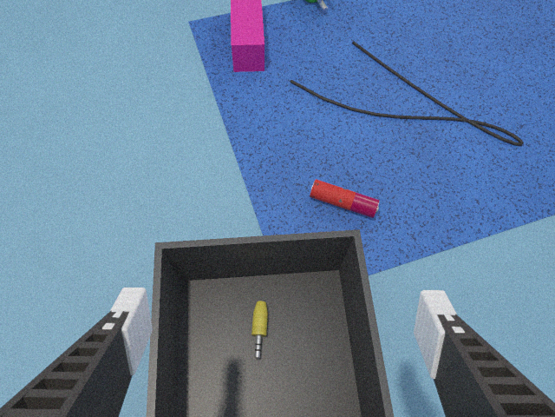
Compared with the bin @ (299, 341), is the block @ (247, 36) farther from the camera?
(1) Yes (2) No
1
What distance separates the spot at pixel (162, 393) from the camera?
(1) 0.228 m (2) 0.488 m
1
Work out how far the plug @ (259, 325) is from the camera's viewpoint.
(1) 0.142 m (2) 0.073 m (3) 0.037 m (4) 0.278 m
4
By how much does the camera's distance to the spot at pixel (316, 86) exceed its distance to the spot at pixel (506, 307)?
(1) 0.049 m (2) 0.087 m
2
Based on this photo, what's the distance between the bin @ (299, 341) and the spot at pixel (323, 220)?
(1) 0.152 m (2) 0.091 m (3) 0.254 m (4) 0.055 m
2
